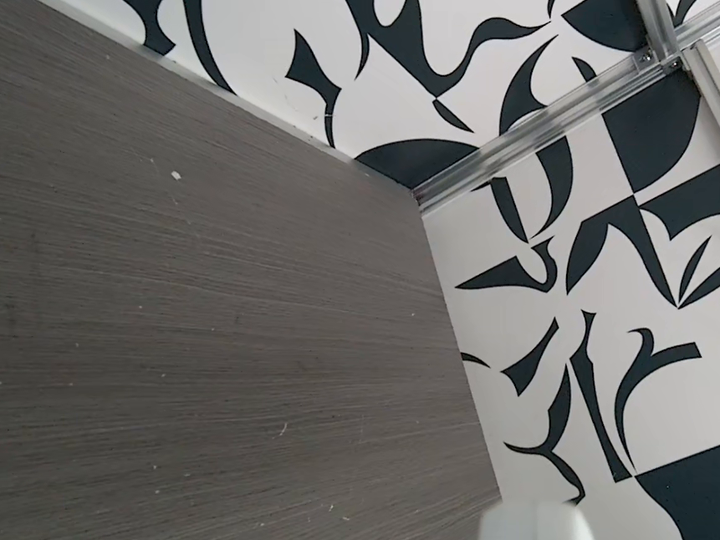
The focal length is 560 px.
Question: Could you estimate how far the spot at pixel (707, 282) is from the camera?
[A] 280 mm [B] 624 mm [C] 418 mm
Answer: B

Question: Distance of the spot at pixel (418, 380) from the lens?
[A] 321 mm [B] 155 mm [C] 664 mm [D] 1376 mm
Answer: C

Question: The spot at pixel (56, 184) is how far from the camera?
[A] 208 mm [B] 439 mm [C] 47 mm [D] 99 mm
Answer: B

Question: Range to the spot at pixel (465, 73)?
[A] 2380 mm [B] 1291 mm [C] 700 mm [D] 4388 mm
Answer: C

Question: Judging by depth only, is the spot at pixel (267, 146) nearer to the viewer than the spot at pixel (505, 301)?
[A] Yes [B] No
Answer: A

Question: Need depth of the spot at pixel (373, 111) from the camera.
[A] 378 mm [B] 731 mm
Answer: B

